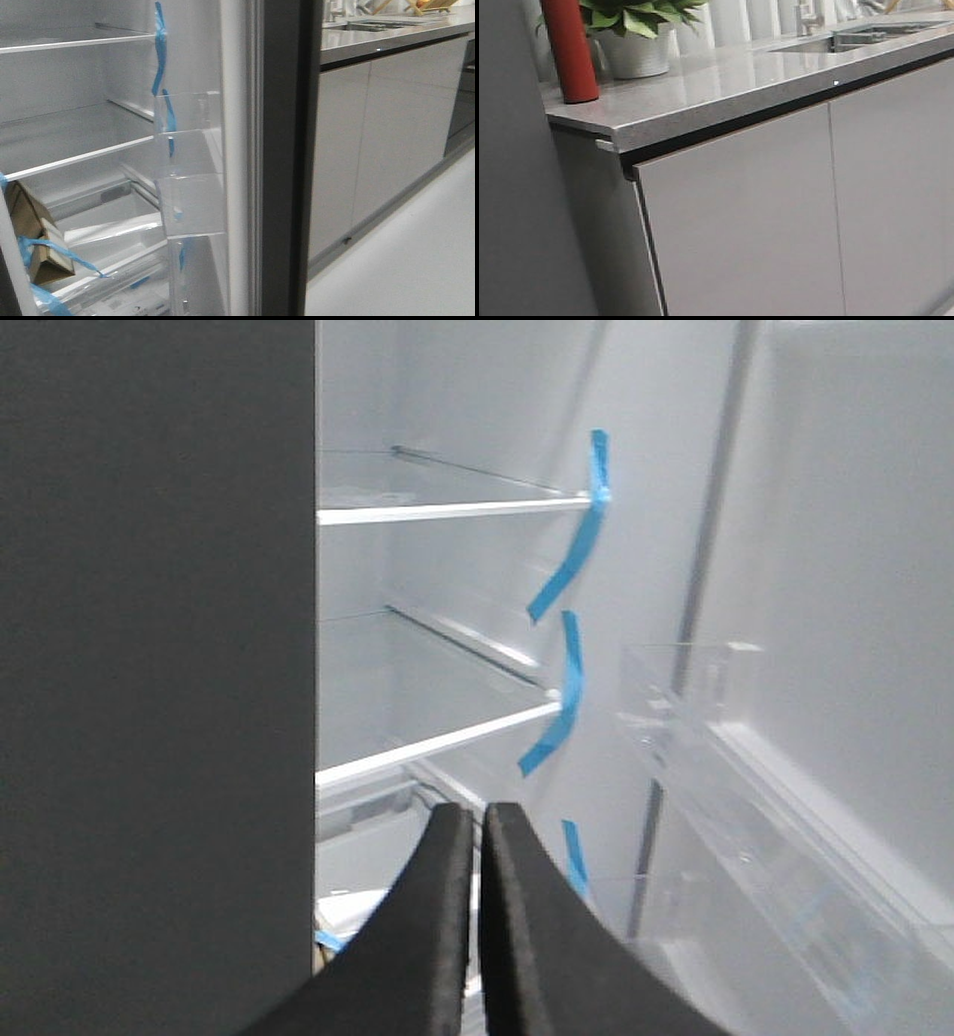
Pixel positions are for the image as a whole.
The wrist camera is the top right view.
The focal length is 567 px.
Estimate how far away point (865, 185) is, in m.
1.39
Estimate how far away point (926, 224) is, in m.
1.65
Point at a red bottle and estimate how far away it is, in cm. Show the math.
Location: (566, 35)
Edges: (550, 41), (584, 33)
Size in the image = √((584 − 550)² + (41 − 33)²) = 35 px
Physical size ≈ 6.6 cm
Depth = focal length × physical size ÷ size in the image = 567 × 6.6 ÷ 35 = 106.9 cm
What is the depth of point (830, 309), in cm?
134.1
